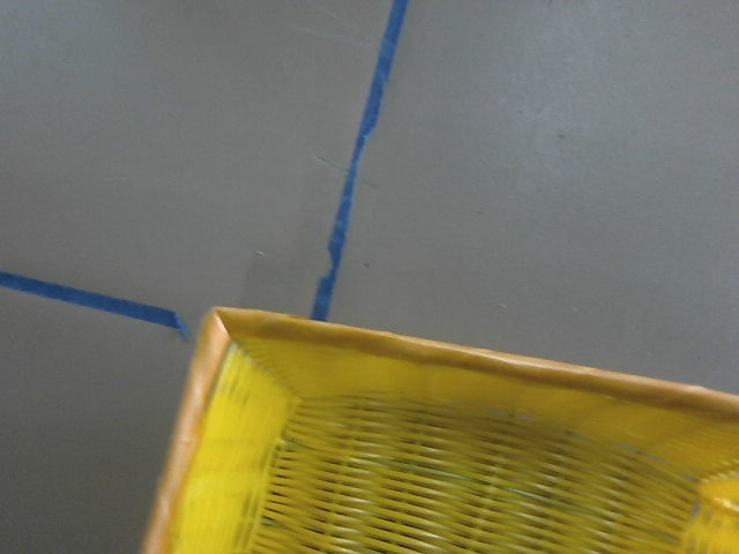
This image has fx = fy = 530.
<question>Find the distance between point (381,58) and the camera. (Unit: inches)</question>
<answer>13.6 inches</answer>
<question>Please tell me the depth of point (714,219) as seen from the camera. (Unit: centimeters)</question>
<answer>29.7 centimeters</answer>
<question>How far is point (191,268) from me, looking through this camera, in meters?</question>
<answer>0.338 meters</answer>
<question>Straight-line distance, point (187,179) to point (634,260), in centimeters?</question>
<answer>27.8 centimeters</answer>
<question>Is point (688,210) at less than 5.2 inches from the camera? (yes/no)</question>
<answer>No</answer>
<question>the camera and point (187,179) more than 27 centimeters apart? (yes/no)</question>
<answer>Yes</answer>
